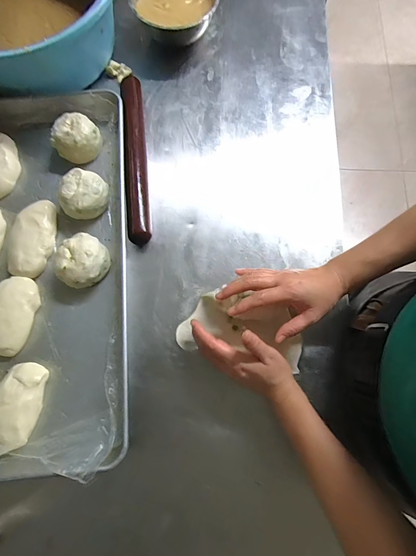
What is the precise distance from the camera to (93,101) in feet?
1.81

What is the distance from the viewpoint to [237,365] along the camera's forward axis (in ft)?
1.26

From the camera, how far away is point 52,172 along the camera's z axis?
55.9cm

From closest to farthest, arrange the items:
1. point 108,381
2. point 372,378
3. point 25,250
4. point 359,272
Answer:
point 372,378
point 359,272
point 108,381
point 25,250

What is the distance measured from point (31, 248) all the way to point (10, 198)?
5.03 inches

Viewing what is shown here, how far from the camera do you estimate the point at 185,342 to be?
47.2 cm

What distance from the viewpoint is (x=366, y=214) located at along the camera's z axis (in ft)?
4.74

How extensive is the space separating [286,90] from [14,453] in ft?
2.50

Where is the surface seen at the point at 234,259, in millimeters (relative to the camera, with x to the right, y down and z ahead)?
(45, -31, 509)

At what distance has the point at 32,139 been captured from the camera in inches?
22.60

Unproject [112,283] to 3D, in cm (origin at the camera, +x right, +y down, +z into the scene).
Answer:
(-15.7, 0.9, 50.1)

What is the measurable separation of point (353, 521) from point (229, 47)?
79.8 cm

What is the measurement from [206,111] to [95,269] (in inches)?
14.56

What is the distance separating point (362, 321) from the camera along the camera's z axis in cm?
41.2

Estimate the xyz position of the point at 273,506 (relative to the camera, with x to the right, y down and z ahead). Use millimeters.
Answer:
(90, 311, 415)

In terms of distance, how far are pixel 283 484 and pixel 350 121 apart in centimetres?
184.9

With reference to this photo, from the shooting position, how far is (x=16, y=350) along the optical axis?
18.07 inches

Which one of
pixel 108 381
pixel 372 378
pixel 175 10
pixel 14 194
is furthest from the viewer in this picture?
pixel 175 10

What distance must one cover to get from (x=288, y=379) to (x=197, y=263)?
0.23 m

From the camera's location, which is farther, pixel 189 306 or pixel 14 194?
pixel 14 194

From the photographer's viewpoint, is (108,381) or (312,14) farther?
(312,14)

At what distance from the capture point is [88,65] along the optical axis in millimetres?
564

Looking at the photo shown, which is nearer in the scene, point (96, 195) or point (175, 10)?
point (96, 195)
